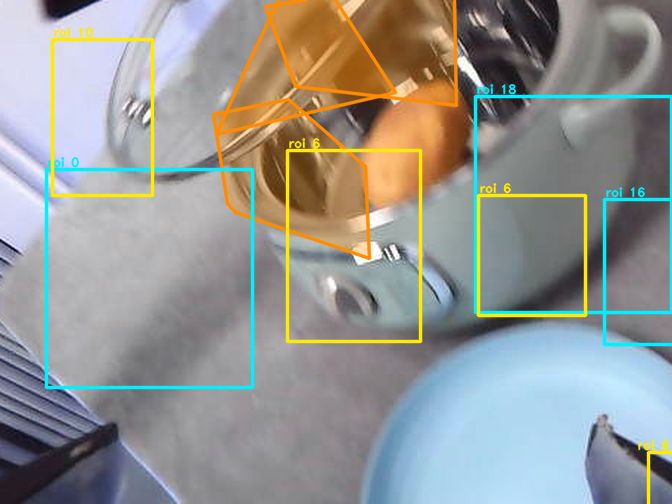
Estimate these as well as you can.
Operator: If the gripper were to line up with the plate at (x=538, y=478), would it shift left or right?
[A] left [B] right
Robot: B
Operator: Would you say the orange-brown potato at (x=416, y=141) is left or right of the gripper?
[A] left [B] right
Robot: B
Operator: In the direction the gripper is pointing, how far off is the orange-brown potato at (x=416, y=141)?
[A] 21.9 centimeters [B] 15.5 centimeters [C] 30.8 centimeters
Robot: C
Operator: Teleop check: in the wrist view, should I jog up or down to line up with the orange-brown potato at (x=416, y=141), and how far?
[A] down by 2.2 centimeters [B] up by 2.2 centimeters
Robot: B
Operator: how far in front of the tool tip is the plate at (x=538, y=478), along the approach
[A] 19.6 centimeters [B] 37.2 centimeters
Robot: A
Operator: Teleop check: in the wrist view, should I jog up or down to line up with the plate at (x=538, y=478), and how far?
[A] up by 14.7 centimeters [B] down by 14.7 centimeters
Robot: B
